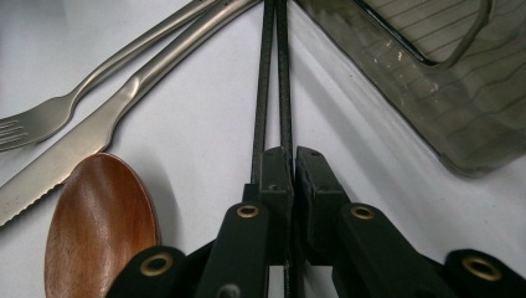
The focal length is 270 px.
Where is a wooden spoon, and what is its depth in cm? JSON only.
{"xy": [103, 229], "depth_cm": 9.2}
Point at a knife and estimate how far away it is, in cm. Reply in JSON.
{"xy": [45, 174], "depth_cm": 11.8}
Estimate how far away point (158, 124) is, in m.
0.13
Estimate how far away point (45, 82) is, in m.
0.15
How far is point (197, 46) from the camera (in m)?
0.15
